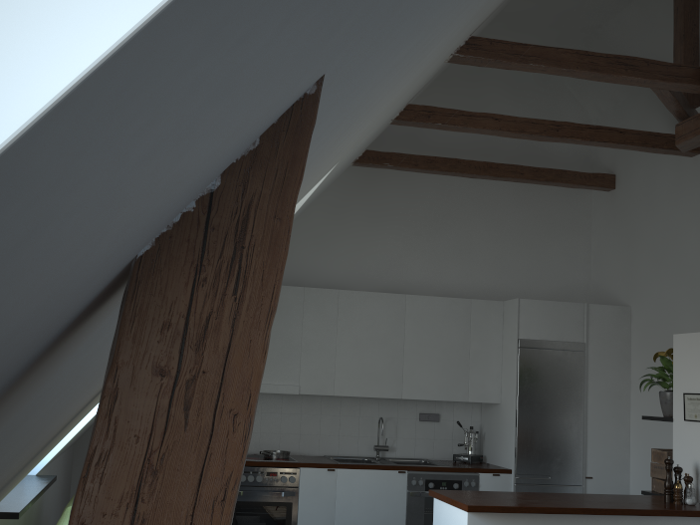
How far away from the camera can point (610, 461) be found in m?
7.60

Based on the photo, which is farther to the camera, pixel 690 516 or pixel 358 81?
pixel 690 516

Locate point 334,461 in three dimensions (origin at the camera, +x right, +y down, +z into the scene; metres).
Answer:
(-0.13, 1.65, 7.29)

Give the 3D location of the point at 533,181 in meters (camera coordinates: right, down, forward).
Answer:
(1.68, -0.74, 8.15)

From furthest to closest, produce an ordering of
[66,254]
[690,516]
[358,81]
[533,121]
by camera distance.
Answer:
[533,121], [690,516], [358,81], [66,254]

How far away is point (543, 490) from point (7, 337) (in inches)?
286

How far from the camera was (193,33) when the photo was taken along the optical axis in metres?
0.40

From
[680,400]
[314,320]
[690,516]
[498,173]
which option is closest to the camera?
[690,516]

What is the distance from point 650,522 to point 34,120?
5422mm

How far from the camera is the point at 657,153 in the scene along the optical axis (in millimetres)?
7613

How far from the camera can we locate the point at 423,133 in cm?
841

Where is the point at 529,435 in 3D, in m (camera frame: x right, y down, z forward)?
(1.51, 1.46, 7.44)

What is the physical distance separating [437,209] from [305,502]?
301cm

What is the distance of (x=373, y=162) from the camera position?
781 cm

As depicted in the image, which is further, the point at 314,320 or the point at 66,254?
the point at 314,320

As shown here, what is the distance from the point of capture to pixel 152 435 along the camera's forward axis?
33.3 inches

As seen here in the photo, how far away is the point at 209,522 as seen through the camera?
0.85 metres

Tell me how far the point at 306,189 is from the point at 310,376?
413 centimetres

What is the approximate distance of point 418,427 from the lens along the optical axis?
8.04 meters

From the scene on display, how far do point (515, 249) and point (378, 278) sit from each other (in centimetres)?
138

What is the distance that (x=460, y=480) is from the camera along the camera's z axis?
7.29m

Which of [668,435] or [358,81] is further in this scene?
[668,435]

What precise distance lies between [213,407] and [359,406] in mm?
7182
